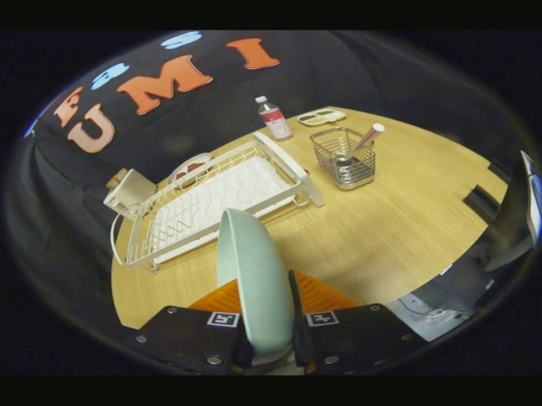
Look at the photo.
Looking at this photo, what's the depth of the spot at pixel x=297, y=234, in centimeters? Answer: 27.7 cm.
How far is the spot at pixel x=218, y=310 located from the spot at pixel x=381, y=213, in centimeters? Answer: Roughly 26.9 cm.
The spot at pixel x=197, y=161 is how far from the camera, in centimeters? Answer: I'd estimate 62.5 cm.
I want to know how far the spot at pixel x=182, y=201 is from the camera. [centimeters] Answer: Maybe 47.1 cm.
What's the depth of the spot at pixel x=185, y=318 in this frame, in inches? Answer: Estimated at 2.5 in.
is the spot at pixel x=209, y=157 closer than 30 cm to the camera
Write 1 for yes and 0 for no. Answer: 0
